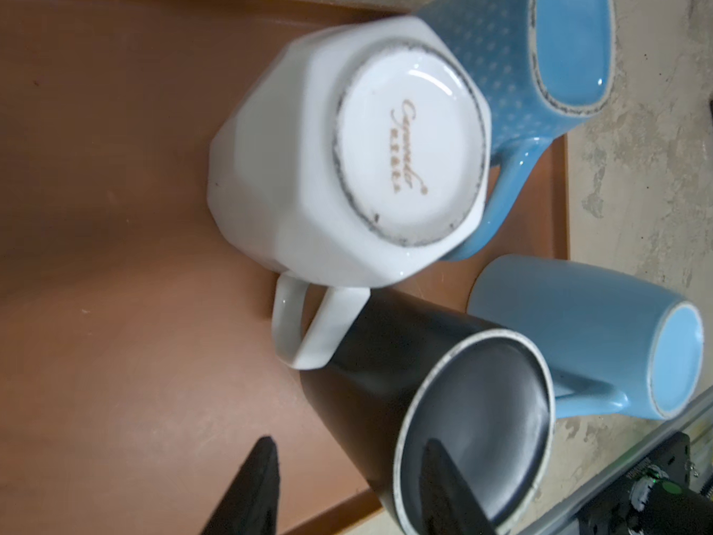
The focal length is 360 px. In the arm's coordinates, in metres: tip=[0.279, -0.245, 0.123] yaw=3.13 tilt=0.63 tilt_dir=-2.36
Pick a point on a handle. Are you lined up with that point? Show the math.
Handle: pixel (305, 352)
Spot straight below the gripper: (265, 352)
Gap right in the picture ≈ 0.003 m
Gap up in the picture ≈ 0.014 m
Picture right, in the arm's axes = (cos(yaw), sin(yaw)) = (cos(3.13), sin(3.13)) = (-1.000, 0.012)
Picture up, in the arm's axes = (-sin(yaw), cos(yaw)) = (-0.012, -1.000)
Move = gap right × picture right + gap up × picture up = 0.003 × (-1.000, 0.012) + 0.014 × (-0.012, -1.000) = (-0.003, -0.014) m
Target = tip + move = (0.279, -0.245) + (-0.003, -0.014) = (0.276, -0.259) m
Distance to move = √((-0.003)² + (-0.014)²) = 0.014 m
Lined up (within 0.02 m)? 0.014 < 0.02, so yes
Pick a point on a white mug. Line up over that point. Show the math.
White mug: pixel (347, 166)
Spot straight below the gripper: (265, 352)
Gap right in the picture ≈ -0.006 m, ignoring height (the point only appears right of the landing spot because of the viewpoint)
Gap up in the picture ≈ 0.071 m
Picture right, in the arm's axes = (cos(yaw), sin(yaw)) = (cos(3.13), sin(3.13)) = (-1.000, 0.012)
Picture up, in the arm's axes = (-sin(yaw), cos(yaw)) = (-0.012, -1.000)
Move = gap right × picture right + gap up × picture up = -0.006 × (-1.000, 0.012) + 0.071 × (-0.012, -1.000) = (0.005, -0.071) m
Target = tip + move = (0.279, -0.245) + (0.005, -0.071) = (0.284, -0.316) m
Distance to move = √(0.005² + (-0.071)²) = 0.071 m
Lined up to begin with (within 0.02 m)? 0.071 ≥ 0.02, so no
